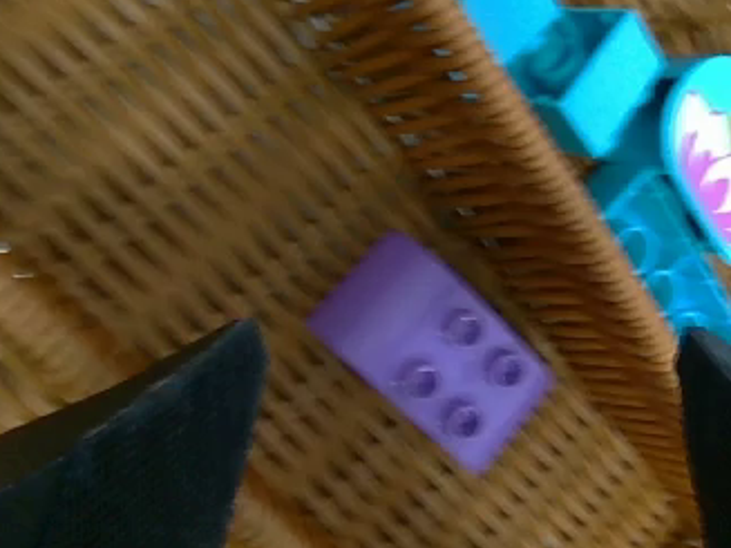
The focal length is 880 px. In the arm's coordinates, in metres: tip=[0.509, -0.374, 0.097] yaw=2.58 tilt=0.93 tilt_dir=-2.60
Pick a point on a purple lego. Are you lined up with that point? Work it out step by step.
Purple lego: at (405, 323)
Going straight down, the gripper lands at: (342, 292)
Gap right in the picture ≈ 0.011 m
Gap up in the picture ≈ -0.007 m
Picture right, in the arm's axes = (cos(yaw), sin(yaw)) = (cos(2.58), sin(2.58)) = (-0.846, 0.533)
Picture up, in the arm's axes = (-sin(yaw), cos(yaw)) = (-0.533, -0.846)
Move = gap right · picture right + gap up · picture up = 0.011 · (-0.846, 0.533) + (-0.007) · (-0.533, -0.846) = (-0.006, 0.012) m
Goal = tip + move = (0.509, -0.374) + (-0.006, 0.012) = (0.503, -0.362) m
Distance to move = √((-0.006)² + 0.012²) = 0.013 m
Lined up (within 0.02 m)? 0.013 < 0.02, so yes
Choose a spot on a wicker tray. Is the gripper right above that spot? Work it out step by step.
Wicker tray: at (133, 54)
Going straight down, the gripper lands at: (342, 292)
Gap right in the picture ≈ -0.043 m
Gap up in the picture ≈ 0.051 m
Picture right, in the arm's axes = (cos(yaw), sin(yaw)) = (cos(2.58), sin(2.58)) = (-0.846, 0.533)
Picture up, in the arm's axes = (-sin(yaw), cos(yaw)) = (-0.533, -0.846)
Move = gap right · picture right + gap up · picture up = -0.043 · (-0.846, 0.533) + 0.051 · (-0.533, -0.846) = (0.009, -0.066) m
Goal = tip + move = (0.509, -0.374) + (0.009, -0.066) = (0.518, -0.440) m
Distance to move = √(0.009² + (-0.066)²) = 0.067 m
Lined up (within 0.02 m)? 0.067 ≥ 0.02, so no
